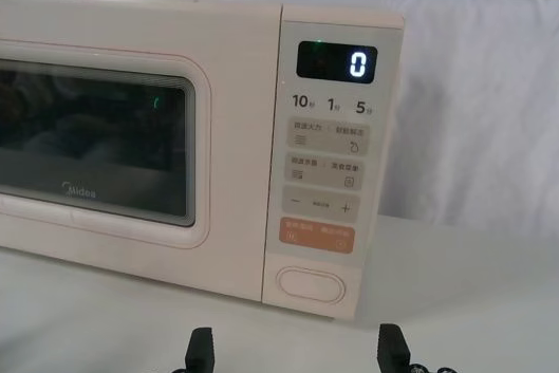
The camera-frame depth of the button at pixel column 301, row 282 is 35.0 centimeters.
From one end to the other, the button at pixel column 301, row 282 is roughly 5.6 centimeters.
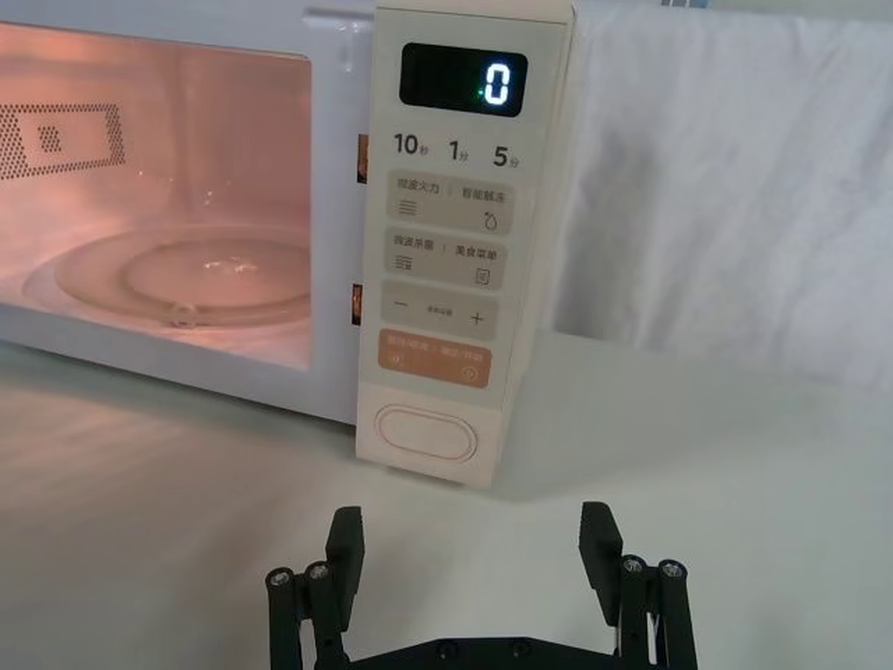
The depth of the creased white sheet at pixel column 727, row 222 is 55.8 centimeters.
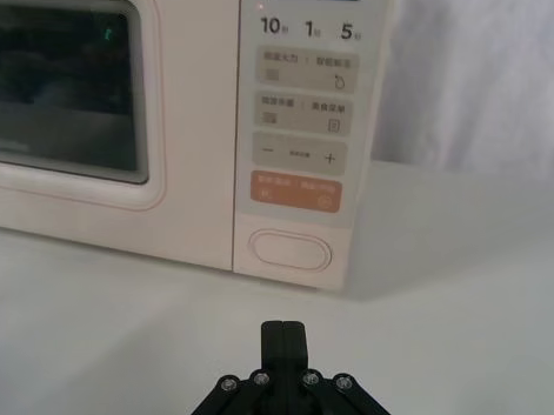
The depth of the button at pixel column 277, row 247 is 32.4 centimeters.
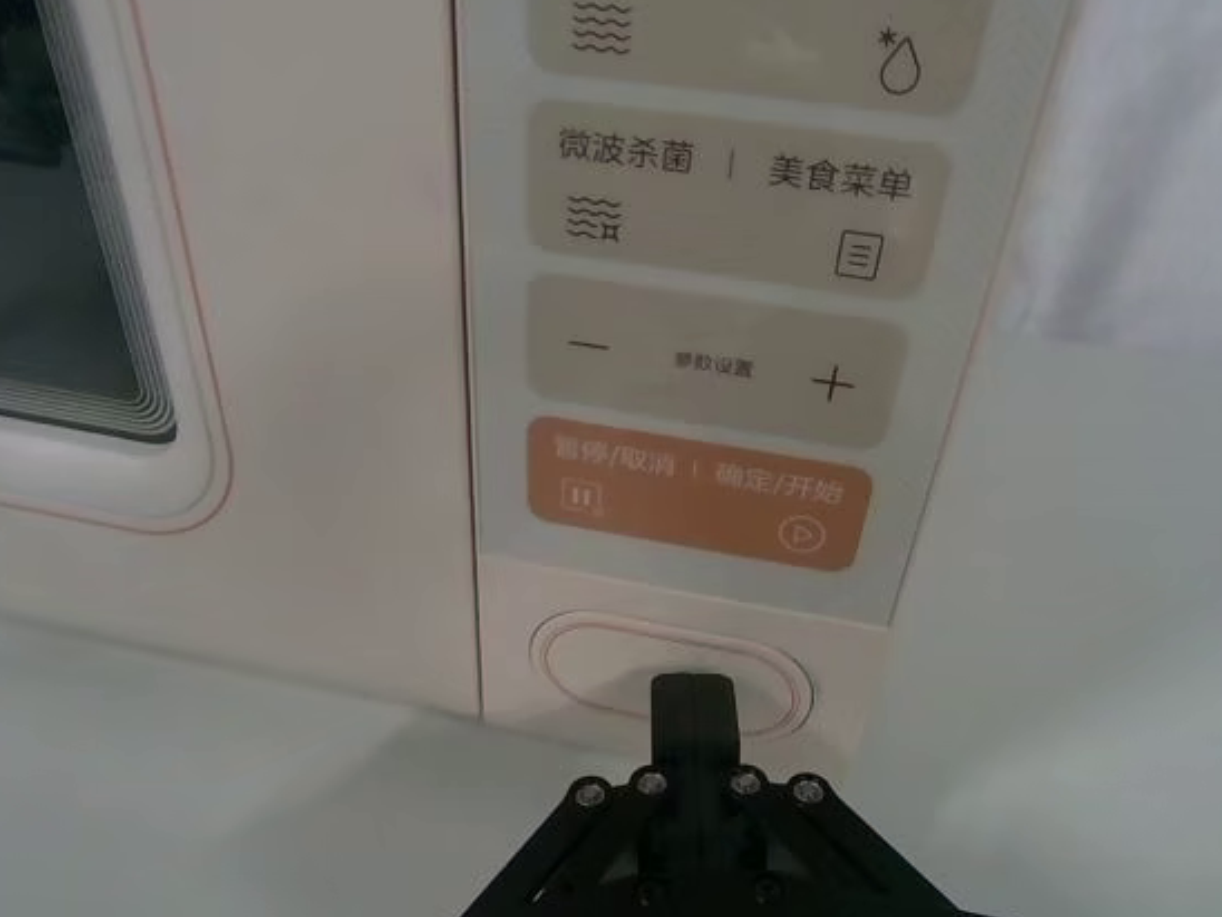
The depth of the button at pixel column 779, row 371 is 13.8 centimeters.
